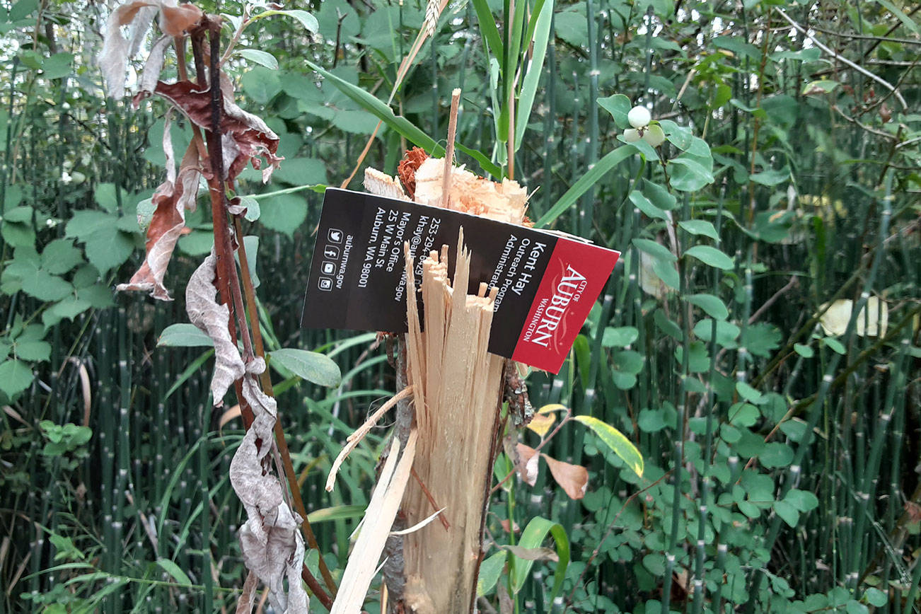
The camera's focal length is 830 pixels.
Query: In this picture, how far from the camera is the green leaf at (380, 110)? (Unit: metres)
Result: 0.277 metres.
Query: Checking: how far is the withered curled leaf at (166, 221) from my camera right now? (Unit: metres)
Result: 0.233 metres.
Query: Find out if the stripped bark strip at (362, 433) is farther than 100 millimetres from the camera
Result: Yep.
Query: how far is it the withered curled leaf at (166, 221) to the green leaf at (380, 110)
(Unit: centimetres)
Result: 8.2 centimetres.
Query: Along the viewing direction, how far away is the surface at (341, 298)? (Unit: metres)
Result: 0.262 metres.
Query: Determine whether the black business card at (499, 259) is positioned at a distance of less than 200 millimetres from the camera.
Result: Nope.
